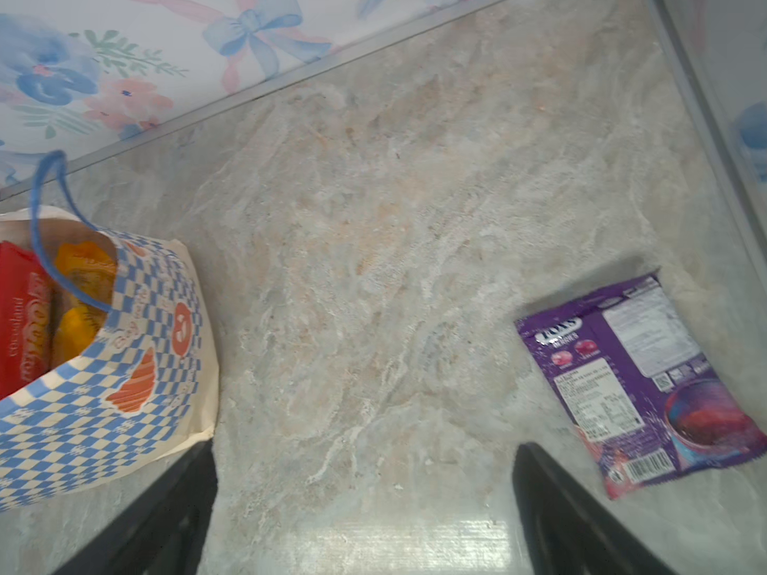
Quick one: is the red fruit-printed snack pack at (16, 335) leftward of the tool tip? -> yes
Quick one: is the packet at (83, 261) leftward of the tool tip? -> yes
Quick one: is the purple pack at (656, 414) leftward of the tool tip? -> no
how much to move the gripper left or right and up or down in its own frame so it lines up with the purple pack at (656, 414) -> right 24.8 centimetres, then down 16.1 centimetres
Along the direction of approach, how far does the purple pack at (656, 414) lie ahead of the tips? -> ~15.8 centimetres
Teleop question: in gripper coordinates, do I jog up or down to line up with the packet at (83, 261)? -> down
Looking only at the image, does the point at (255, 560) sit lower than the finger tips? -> yes
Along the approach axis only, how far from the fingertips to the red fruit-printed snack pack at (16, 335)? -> ~16.3 centimetres
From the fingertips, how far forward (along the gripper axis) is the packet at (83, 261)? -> ~24.6 centimetres
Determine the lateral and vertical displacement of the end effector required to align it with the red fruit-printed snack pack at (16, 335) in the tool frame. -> left 28.6 centimetres, then down 8.8 centimetres
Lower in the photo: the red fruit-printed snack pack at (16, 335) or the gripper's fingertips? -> the gripper's fingertips
